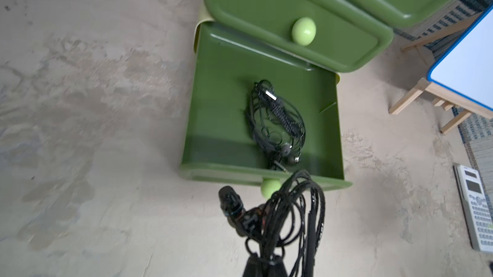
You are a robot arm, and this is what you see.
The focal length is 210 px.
In reality, the round pale green knob at (303,28) is 2.2 centimeters wide.
The photo places the drawer at (258,2) at a depth of 18.0 centimeters.
